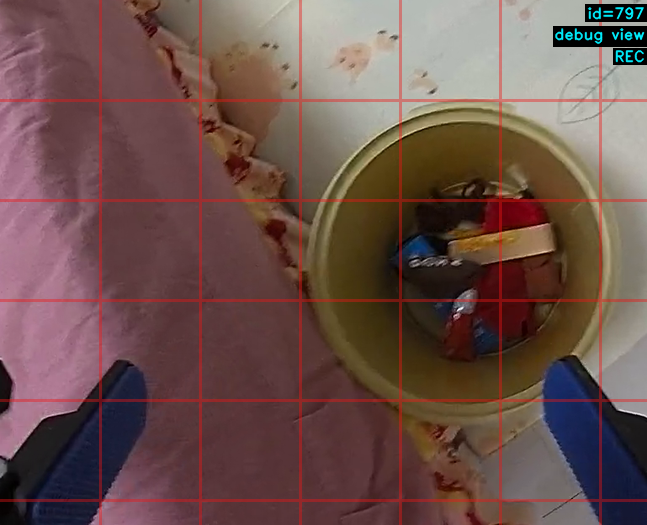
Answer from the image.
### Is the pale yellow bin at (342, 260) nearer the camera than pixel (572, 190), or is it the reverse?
Pixel (572, 190)

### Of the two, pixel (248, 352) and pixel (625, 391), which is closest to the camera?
Pixel (248, 352)

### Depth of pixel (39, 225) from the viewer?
0.295 metres

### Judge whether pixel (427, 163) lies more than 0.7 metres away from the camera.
No

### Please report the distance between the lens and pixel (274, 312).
0.409 metres

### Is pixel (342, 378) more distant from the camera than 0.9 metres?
No

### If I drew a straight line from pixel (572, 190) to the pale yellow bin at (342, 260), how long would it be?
0.238 metres

